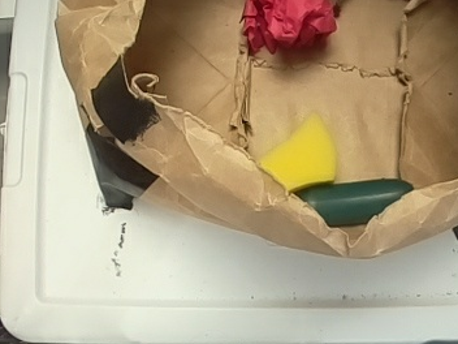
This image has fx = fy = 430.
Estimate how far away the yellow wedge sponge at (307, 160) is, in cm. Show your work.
True size ≈ 3.4 cm
Edges: (288, 139), (326, 181)
Size in the image = sqrt((326 - 288)^2 + (181 - 139)^2) = 57 px
Depth = focal length * true size / size in the image = 430 * 3.4 / 57 = 25.6 cm
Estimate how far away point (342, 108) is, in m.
0.29
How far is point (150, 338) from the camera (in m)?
0.29
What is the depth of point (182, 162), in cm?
17.5
